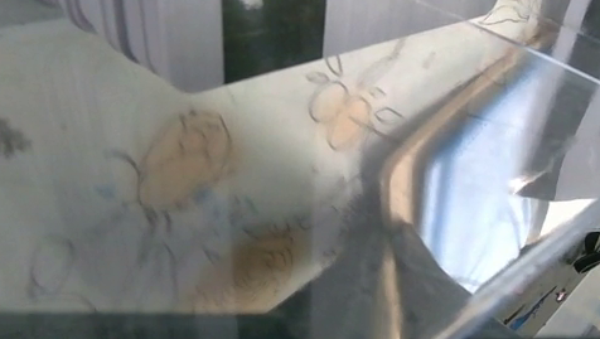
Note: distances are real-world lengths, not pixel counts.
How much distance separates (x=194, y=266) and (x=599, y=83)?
13.7 cm

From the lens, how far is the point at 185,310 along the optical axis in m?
0.12

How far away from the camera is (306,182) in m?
0.12

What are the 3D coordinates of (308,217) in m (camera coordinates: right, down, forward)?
(0.002, 0.011, 0.128)

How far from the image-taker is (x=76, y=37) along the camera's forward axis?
0.248 ft

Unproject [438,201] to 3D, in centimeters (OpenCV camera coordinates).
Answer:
(3.9, 0.9, 14.9)

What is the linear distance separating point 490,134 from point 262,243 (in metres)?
0.07

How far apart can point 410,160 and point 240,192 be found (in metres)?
0.05

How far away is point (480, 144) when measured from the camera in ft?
0.49

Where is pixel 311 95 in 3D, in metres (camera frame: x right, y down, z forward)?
(0.003, -0.015, 0.108)

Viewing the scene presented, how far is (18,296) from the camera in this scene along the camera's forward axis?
0.09 m

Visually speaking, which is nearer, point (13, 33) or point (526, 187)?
point (13, 33)

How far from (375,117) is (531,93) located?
6.1 centimetres

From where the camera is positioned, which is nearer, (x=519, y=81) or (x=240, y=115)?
(x=240, y=115)

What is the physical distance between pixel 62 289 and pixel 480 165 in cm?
10.8

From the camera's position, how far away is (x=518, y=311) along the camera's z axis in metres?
0.30

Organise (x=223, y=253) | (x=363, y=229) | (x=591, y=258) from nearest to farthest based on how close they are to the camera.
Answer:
(x=223, y=253) → (x=363, y=229) → (x=591, y=258)

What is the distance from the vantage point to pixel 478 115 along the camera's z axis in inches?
5.76

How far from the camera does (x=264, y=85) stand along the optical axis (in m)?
0.10

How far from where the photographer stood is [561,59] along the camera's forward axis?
6.20 inches

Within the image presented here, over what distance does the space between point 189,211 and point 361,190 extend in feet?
0.16

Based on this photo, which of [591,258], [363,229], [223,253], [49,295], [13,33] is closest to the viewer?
[13,33]
